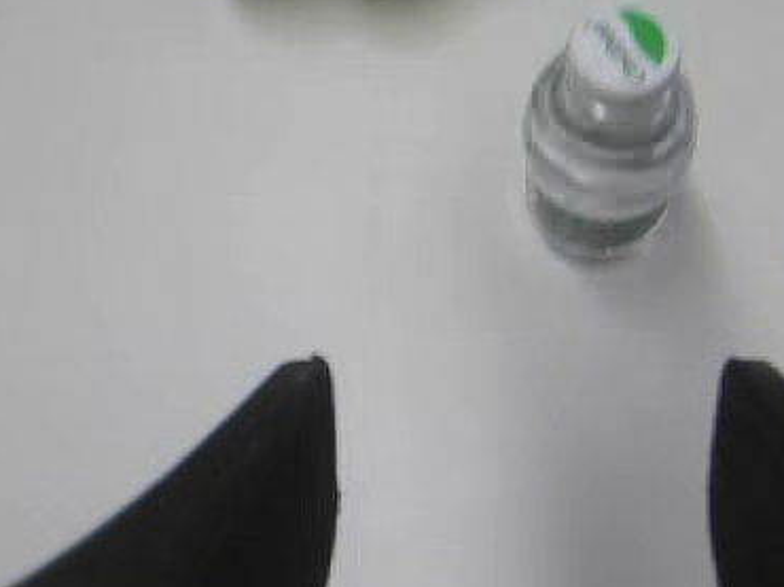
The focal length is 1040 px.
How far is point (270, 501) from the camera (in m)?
0.092
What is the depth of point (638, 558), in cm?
40.1
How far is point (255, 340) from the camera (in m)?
0.433
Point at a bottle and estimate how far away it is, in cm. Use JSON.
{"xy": [609, 138], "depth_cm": 31.4}
